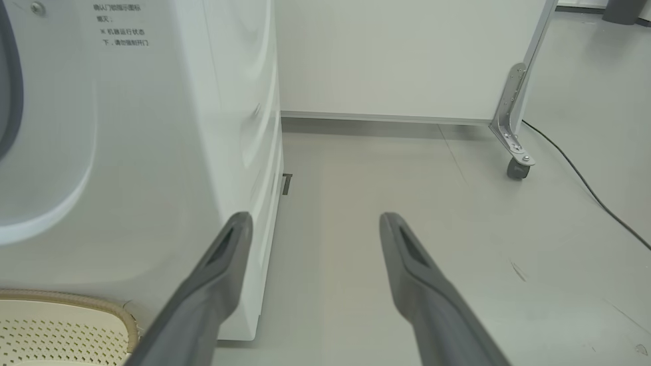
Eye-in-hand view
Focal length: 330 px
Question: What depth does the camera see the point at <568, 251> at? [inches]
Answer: 24.5 in.

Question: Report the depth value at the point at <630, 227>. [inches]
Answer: 26.6 in.

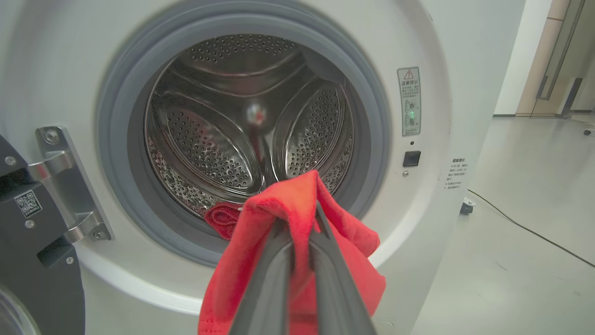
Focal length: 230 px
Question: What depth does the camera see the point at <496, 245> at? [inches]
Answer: 30.1 in.

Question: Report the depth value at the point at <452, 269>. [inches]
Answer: 26.3 in.

